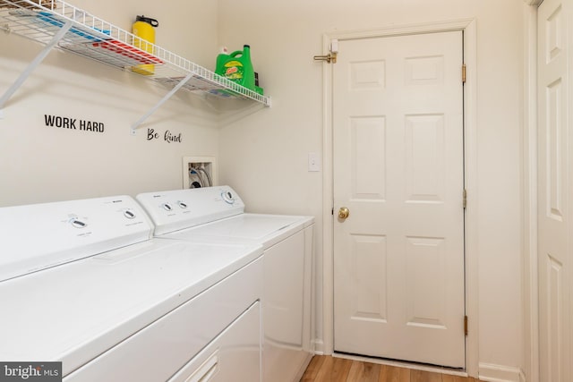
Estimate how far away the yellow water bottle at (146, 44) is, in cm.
169.1
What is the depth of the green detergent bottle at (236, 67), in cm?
220.7
